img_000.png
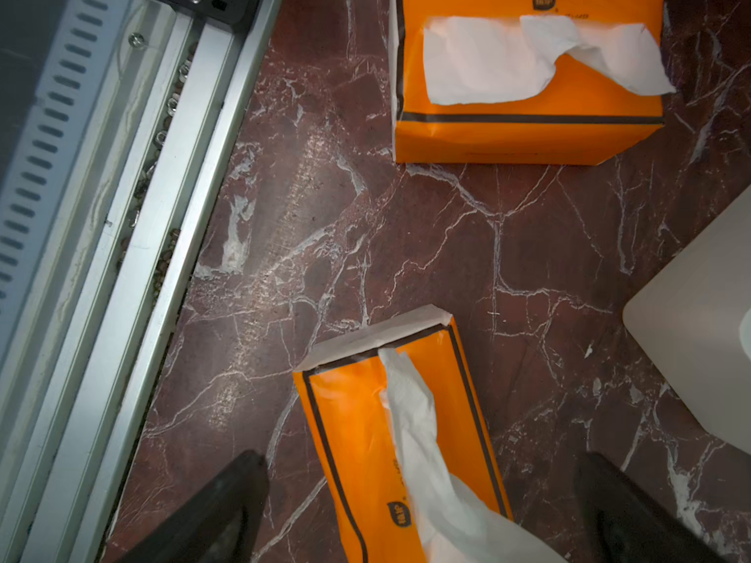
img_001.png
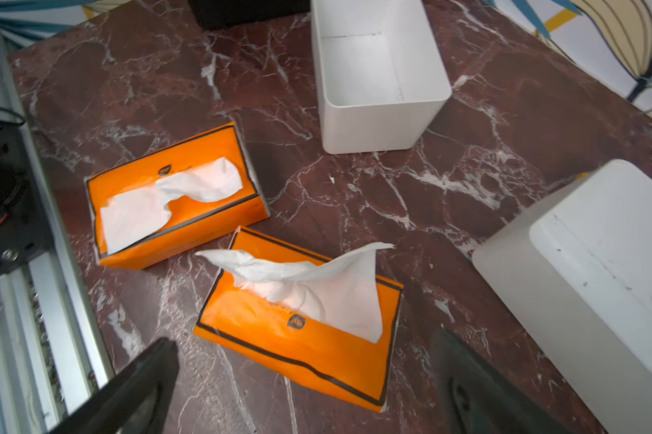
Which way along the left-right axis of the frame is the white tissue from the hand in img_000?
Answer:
right
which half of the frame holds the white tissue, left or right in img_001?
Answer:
left
